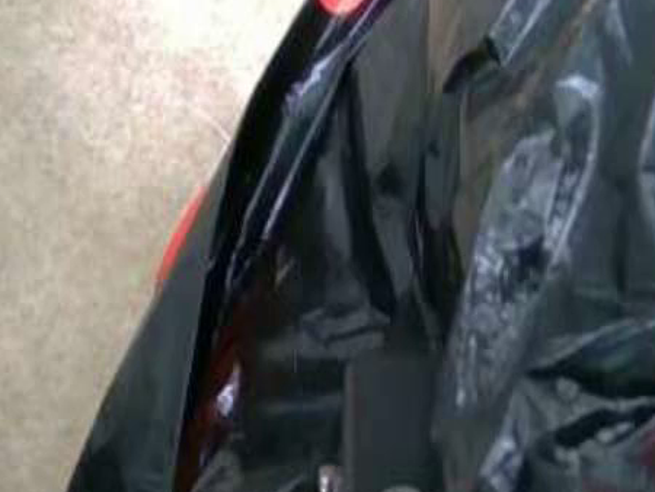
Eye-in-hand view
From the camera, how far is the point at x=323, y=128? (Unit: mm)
145 millimetres
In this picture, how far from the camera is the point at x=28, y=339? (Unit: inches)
21.8 inches
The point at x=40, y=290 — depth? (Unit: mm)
582 millimetres
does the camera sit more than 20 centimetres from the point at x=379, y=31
no
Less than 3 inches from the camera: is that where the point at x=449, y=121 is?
no
